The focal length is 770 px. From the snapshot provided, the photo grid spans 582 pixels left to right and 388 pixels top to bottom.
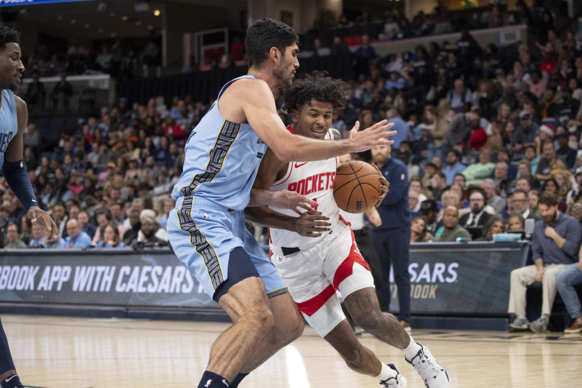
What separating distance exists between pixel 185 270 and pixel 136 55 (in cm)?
1870

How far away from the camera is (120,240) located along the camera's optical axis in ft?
40.1

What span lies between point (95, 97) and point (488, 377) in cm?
2119

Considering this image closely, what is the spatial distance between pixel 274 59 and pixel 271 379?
260cm

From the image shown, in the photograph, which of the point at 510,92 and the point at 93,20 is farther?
the point at 93,20

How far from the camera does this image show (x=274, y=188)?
474 cm

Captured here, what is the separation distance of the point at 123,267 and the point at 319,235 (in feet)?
23.8

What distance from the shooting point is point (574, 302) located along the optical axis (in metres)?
7.82

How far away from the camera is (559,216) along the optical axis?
326 inches

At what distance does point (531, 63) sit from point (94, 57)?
1686 centimetres

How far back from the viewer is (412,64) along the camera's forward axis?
1778cm

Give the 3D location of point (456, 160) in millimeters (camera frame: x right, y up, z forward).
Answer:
(2760, 550, 12820)

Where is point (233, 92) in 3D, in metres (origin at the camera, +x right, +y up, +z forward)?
(-0.27, 0.48, 3.67)

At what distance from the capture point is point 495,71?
1603 cm

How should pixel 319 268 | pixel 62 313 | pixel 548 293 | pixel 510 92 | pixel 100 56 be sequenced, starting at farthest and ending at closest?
1. pixel 100 56
2. pixel 510 92
3. pixel 62 313
4. pixel 548 293
5. pixel 319 268

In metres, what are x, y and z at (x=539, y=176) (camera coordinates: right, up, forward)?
(3.62, 0.25, 11.24)

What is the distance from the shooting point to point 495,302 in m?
8.38

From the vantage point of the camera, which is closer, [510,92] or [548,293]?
[548,293]

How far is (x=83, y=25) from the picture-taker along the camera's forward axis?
30594mm

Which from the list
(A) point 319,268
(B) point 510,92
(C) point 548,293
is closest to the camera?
(A) point 319,268

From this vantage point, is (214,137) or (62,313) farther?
(62,313)

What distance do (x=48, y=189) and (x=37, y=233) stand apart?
5112 mm

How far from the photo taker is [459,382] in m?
5.15
